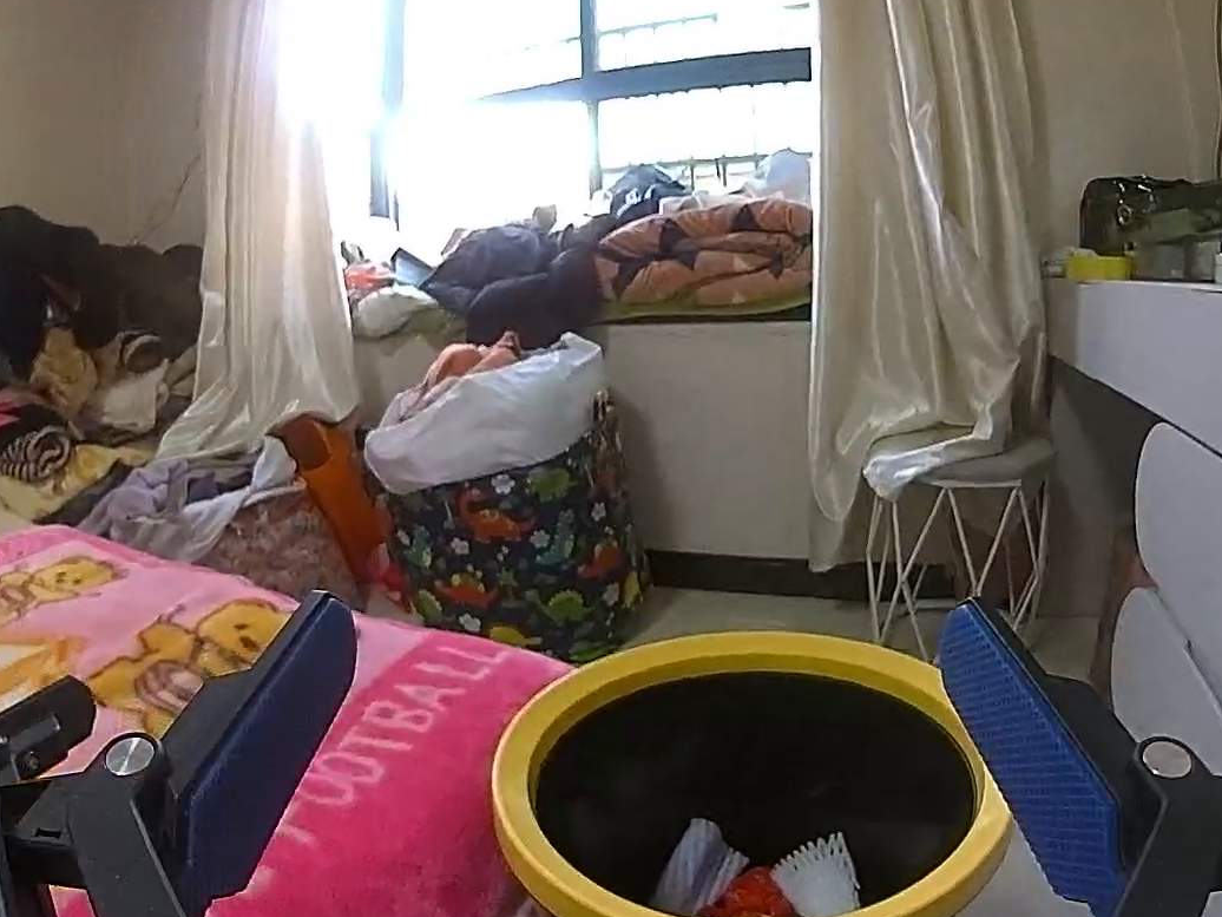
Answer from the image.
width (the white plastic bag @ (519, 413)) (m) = 0.19
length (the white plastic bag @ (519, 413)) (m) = 0.50
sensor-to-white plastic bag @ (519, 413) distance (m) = 1.32
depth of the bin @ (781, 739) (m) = 0.45
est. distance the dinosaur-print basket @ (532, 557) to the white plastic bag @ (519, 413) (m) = 0.28
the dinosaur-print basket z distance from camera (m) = 1.34
